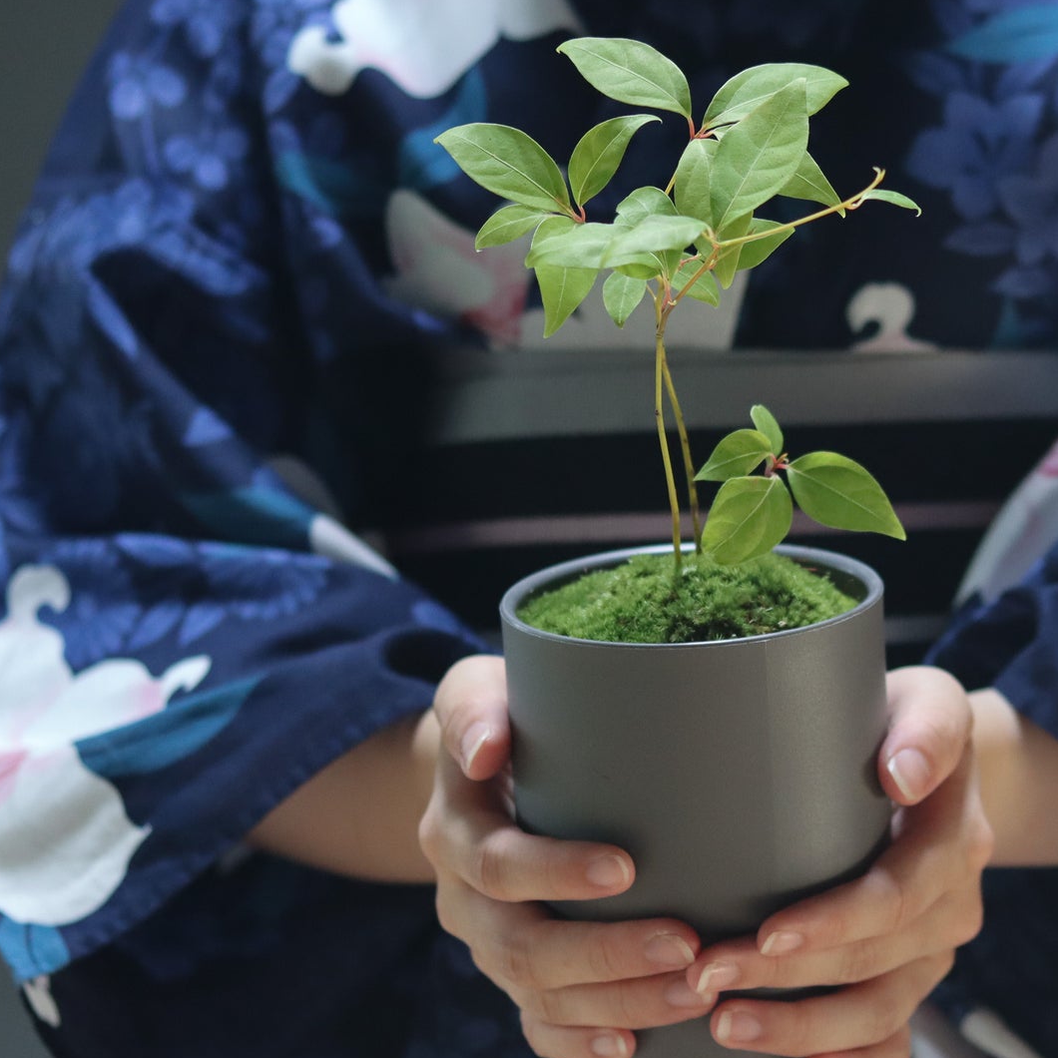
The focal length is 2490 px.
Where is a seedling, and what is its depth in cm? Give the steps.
Position in the image: (687, 259)
Edges: (595, 38), (791, 522)
Span in the image = sqrt((791 - 595)**2 + (522 - 38)**2) = 522 px
Physical span ~ 10.8 cm
Depth = focal length * physical span / span in the image = 2490 * 10.8 / 522 = 51.5 cm
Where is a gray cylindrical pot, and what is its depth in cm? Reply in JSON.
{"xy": [704, 812], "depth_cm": 53.5}
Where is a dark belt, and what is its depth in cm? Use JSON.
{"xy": [607, 470], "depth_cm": 76.4}
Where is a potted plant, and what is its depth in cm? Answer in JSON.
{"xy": [697, 626], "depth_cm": 53.7}
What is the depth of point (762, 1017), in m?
0.567
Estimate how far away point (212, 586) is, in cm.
70.8
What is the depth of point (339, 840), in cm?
69.9
